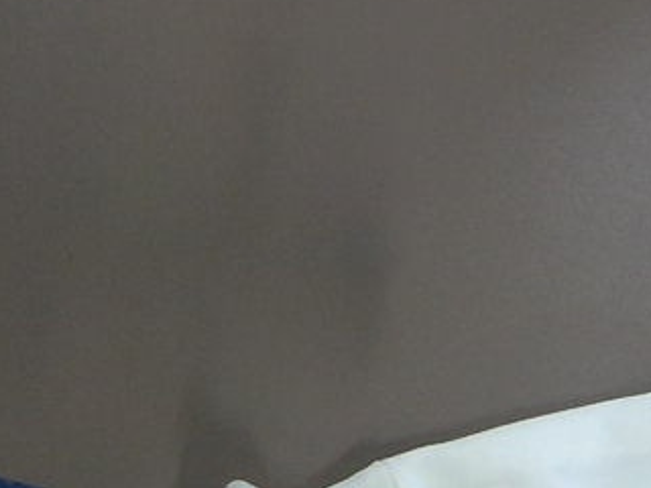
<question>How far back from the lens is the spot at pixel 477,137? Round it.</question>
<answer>29 cm</answer>
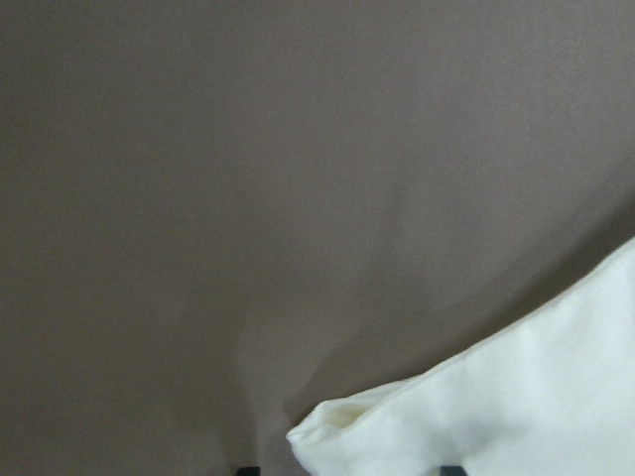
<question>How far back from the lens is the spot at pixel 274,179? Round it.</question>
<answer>16 cm</answer>
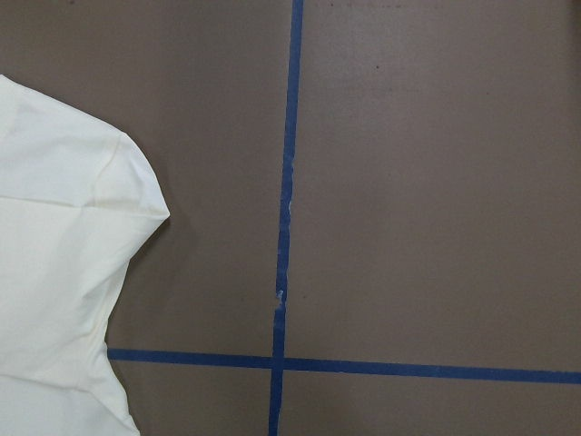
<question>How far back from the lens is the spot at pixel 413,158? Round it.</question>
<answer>37 cm</answer>
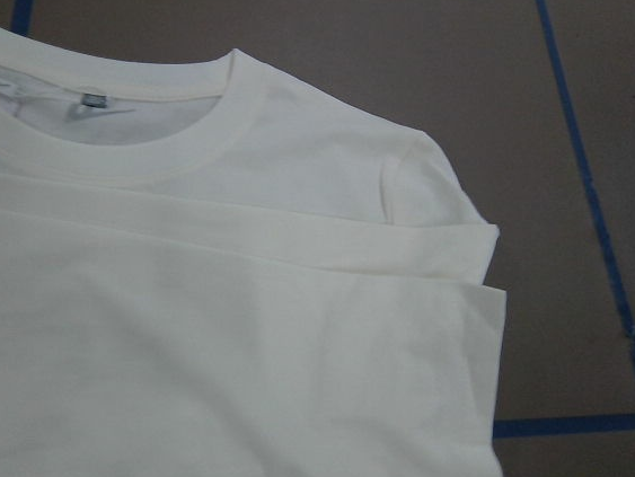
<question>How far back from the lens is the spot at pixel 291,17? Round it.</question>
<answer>39 cm</answer>
